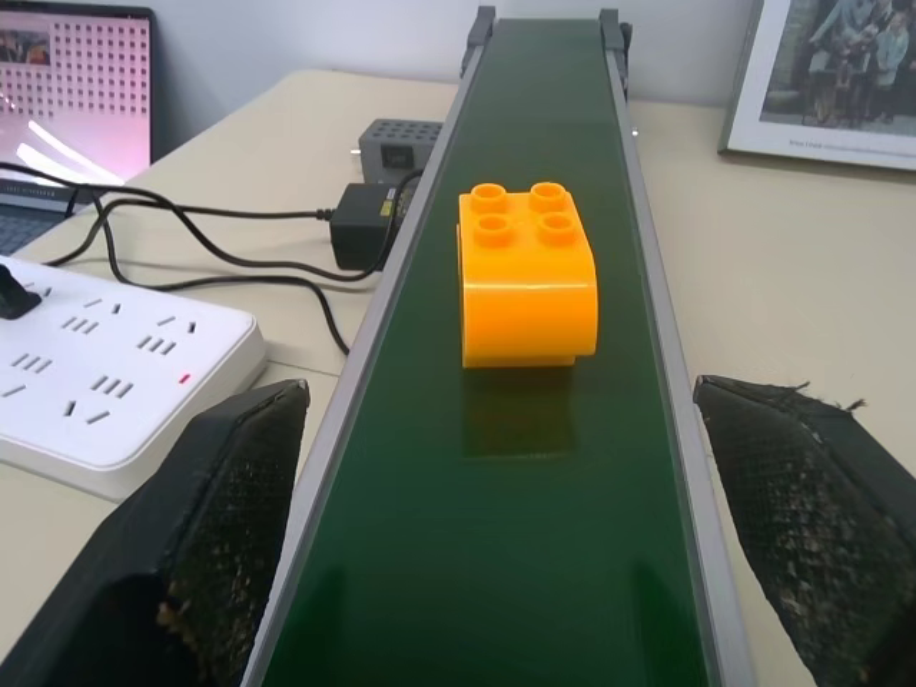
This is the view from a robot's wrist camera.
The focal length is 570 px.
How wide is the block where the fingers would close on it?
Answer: 32 millimetres
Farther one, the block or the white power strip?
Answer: the white power strip
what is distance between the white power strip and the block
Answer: 204 millimetres
